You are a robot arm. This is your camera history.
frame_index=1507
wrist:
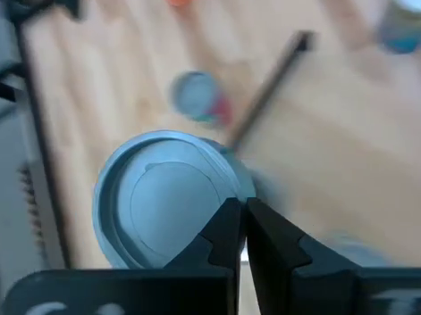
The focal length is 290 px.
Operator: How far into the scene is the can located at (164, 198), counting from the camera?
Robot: About 12.4 cm
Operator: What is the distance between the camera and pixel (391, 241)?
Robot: About 24.1 cm
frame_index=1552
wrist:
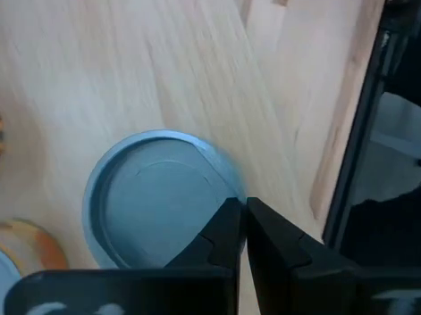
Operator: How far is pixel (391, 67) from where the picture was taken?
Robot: About 29.3 cm
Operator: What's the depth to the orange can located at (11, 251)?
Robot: About 11.4 cm
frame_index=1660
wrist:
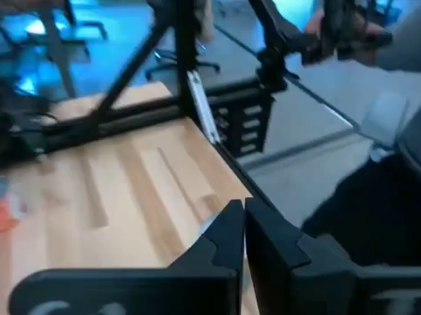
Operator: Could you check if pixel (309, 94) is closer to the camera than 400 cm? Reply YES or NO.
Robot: YES
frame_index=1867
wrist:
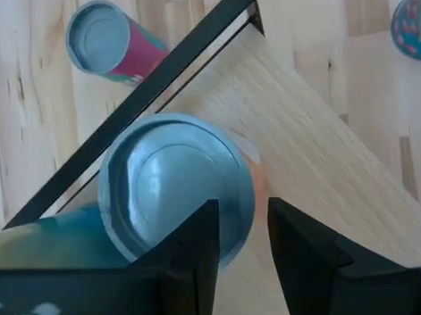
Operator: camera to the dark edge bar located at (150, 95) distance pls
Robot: About 13.8 cm
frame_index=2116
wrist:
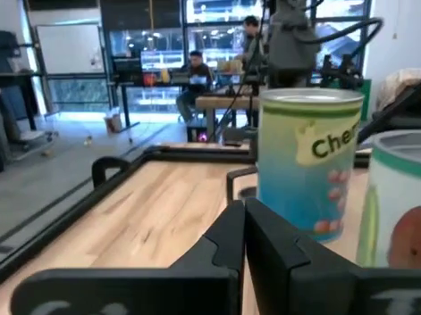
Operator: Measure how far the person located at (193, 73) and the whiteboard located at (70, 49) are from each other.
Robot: About 228.4 cm
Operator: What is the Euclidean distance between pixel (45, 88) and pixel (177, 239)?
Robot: About 568.1 cm
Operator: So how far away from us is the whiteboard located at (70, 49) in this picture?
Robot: About 500.4 cm
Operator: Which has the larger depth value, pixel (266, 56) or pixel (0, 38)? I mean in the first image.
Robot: Pixel (0, 38)
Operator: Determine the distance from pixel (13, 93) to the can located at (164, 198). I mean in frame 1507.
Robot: About 66.7 cm
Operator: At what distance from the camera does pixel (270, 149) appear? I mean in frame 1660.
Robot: About 188.5 cm
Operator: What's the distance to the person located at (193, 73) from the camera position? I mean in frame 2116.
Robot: About 447.3 cm
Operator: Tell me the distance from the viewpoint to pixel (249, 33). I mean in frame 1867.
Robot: About 15.8 cm
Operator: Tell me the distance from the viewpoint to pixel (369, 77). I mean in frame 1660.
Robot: About 269.7 cm
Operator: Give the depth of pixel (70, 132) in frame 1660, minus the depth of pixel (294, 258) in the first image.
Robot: 52.5 cm
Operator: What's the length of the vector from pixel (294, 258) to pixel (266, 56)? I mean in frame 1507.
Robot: About 43.8 cm
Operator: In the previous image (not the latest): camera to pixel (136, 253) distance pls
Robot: About 12.2 cm
